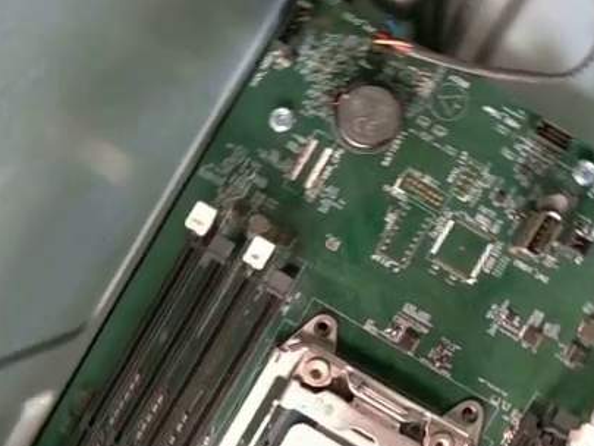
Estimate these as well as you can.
Q: Range to the point at (430, 78) in m? Reply in plain English.
A: The camera is 0.191 m from the point at (430, 78).
Q: Measure the straight-line distance from the point at (430, 78) to the point at (527, 336). Give it in m. Reply in plain English.
A: Roughly 0.091 m in a straight line.
Q: Tell me the distance from the viewpoint to the point at (376, 150). Give it in m. Reply in plain English.
A: 0.189 m from the camera.
Q: Find the depth of the point at (402, 78). Give it in m. Reply in plain English.
A: The point at (402, 78) sits about 0.191 m away.
Q: Check: the point at (255, 173) nearer than 0.13 m to camera? Write 1 for yes and 0 for no.
A: 0
Q: does the point at (69, 251) exceed 0.07 m in distance from the camera
Write 1 for yes and 0 for no.
A: 1
Q: The point at (402, 78) to the point at (69, 251), how far in m? Reply in plain English.
A: Close to 0.116 m.
Q: What's the distance from my viewpoint to the point at (34, 424) in m? Reply in plain English.
A: The camera is 0.195 m from the point at (34, 424).
